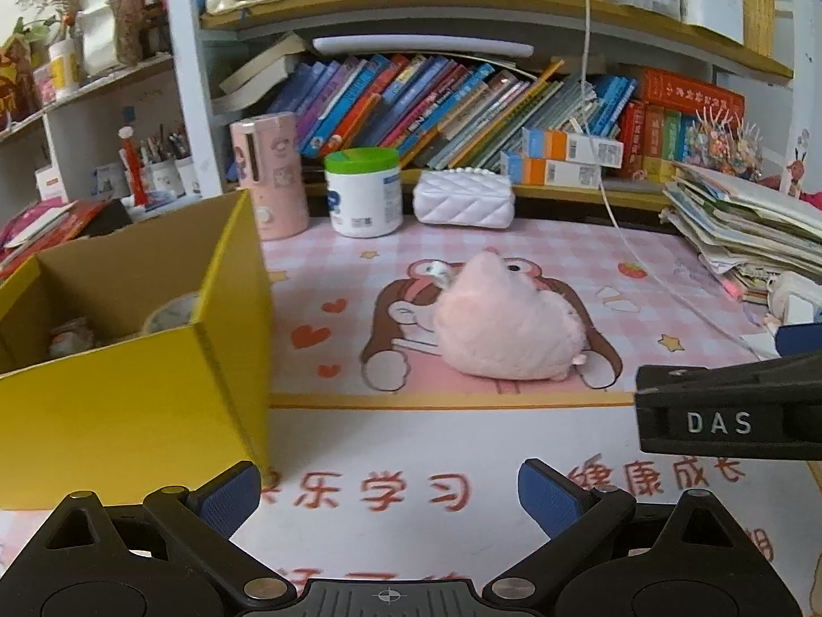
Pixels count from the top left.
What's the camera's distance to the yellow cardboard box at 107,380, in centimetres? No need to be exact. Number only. 16
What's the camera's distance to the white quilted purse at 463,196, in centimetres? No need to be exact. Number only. 47
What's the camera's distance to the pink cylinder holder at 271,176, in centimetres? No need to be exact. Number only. 47
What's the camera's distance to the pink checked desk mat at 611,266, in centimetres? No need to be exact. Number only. 43
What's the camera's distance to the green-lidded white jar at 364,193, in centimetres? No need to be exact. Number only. 46
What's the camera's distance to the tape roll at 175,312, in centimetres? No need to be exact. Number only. 33
